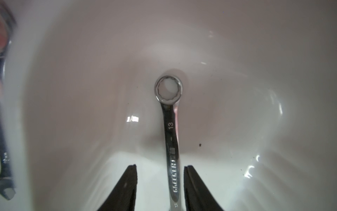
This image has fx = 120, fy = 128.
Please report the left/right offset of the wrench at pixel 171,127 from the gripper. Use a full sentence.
The sideways correction needed to align the end effector with the wrench at pixel 171,127 is 6 mm to the right.
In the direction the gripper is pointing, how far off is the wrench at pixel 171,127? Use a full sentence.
Along the tool axis, the wrench at pixel 171,127 sits beyond the tool tip by 28 mm.
